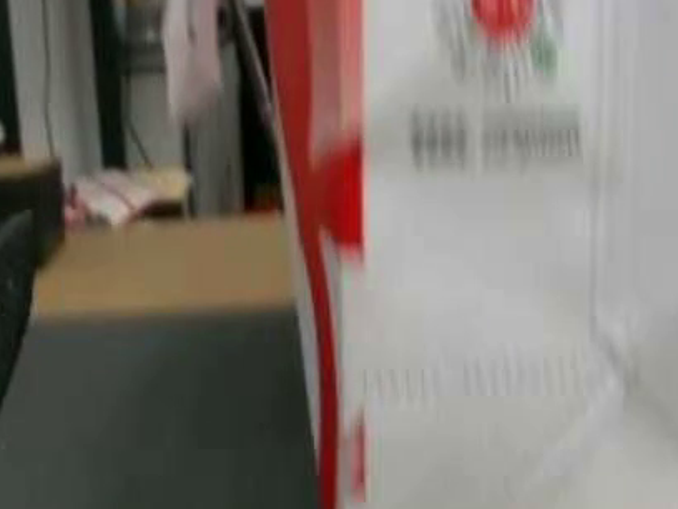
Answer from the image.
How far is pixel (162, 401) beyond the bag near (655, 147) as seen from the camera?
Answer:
0.265 m
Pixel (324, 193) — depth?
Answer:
0.271 m
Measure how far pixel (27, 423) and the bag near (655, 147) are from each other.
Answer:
0.401 m
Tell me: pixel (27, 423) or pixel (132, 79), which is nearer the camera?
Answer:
Pixel (27, 423)
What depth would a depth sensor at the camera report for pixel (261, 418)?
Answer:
0.504 m
